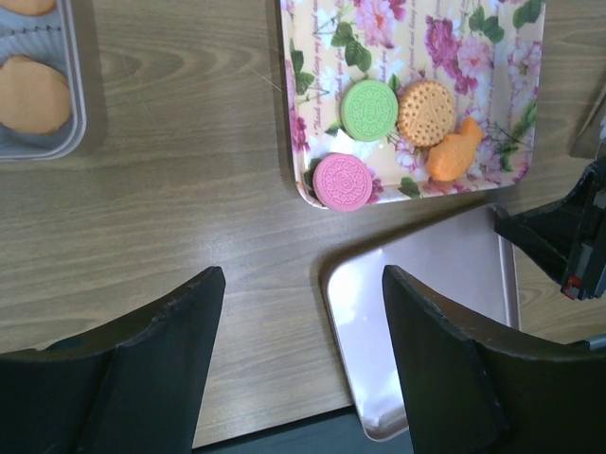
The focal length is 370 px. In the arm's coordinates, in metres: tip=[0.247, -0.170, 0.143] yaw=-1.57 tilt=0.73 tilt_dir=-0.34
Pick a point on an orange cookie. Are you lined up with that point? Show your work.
Orange cookie: at (428, 115)
Going straight down, the gripper lands at: (251, 218)
Gap right in the image ~ 0.135 m
Gap up in the image ~ 0.075 m
Image right, in the arm's axes = (cos(yaw), sin(yaw)) = (cos(-1.57), sin(-1.57)) = (0.001, -1.000)
Image up, in the arm's axes = (-sin(yaw), cos(yaw)) = (1.000, 0.001)
Move = gap right * image right + gap up * image up = 0.135 * (0.001, -1.000) + 0.075 * (1.000, 0.001) = (0.075, -0.135) m
Goal = tip + move = (0.247, -0.170) + (0.075, -0.135) = (0.322, -0.305) m
Distance to move = sqrt(0.075**2 + (-0.135)**2) = 0.154 m
Lined up (within 0.02 m)? 0.154 >= 0.02, so no
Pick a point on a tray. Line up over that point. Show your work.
Tray: at (476, 46)
Going straight down, the gripper lands at: (251, 218)
Gap right in the image ~ 0.183 m
Gap up in the image ~ 0.131 m
Image right, in the arm's axes = (cos(yaw), sin(yaw)) = (cos(-1.57), sin(-1.57)) = (0.001, -1.000)
Image up, in the arm's axes = (-sin(yaw), cos(yaw)) = (1.000, 0.001)
Move = gap right * image right + gap up * image up = 0.183 * (0.001, -1.000) + 0.131 * (1.000, 0.001) = (0.131, -0.183) m
Goal = tip + move = (0.247, -0.170) + (0.131, -0.183) = (0.378, -0.353) m
Distance to move = sqrt(0.131**2 + (-0.183)**2) = 0.225 m
Lined up to begin with (within 0.02 m)? 0.225 >= 0.02, so no
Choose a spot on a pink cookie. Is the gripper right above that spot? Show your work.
Pink cookie: at (342, 177)
Going straight down, the gripper lands at: (251, 218)
Gap right in the image ~ 0.065 m
Gap up in the image ~ 0.030 m
Image right, in the arm's axes = (cos(yaw), sin(yaw)) = (cos(-1.57), sin(-1.57)) = (0.001, -1.000)
Image up, in the arm's axes = (-sin(yaw), cos(yaw)) = (1.000, 0.001)
Move = gap right * image right + gap up * image up = 0.065 * (0.001, -1.000) + 0.030 * (1.000, 0.001) = (0.030, -0.065) m
Goal = tip + move = (0.247, -0.170) + (0.030, -0.065) = (0.277, -0.235) m
Distance to move = sqrt(0.030**2 + (-0.065)**2) = 0.072 m
Lined up (within 0.02 m)? 0.072 >= 0.02, so no
